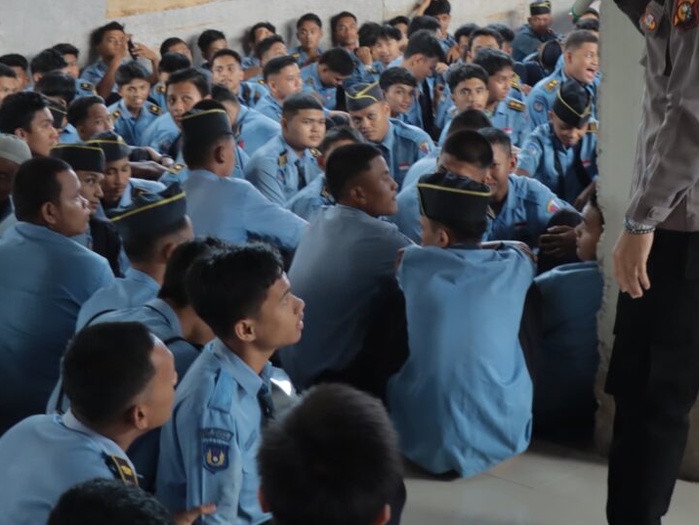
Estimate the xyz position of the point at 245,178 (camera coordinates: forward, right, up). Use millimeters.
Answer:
(5642, -442, 357)

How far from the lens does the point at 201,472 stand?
2.76 meters

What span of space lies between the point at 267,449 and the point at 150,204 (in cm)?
152

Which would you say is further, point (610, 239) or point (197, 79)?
point (197, 79)

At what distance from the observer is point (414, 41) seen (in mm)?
8035

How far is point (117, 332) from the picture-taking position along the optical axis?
2.57m

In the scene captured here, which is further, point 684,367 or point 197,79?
point 197,79

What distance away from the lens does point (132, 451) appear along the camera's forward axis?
2.97 m

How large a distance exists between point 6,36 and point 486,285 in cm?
607

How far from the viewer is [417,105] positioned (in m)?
7.92

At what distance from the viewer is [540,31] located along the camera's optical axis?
36.2 feet

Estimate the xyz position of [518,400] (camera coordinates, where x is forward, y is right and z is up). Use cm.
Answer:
(377, 47, -38)

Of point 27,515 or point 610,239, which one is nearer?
point 27,515

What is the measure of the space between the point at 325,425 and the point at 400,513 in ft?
3.83

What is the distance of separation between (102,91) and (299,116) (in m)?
3.06

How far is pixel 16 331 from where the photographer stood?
383cm

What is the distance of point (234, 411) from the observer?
2.79 metres

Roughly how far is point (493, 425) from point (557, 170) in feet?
7.96

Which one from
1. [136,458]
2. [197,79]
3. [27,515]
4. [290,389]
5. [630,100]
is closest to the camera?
[27,515]

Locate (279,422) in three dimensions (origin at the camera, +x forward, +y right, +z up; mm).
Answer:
(2276, -119, -270)

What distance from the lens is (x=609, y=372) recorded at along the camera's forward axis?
9.90ft

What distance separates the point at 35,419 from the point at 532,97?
15.8ft

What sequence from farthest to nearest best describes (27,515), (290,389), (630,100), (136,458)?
(290,389)
(630,100)
(136,458)
(27,515)
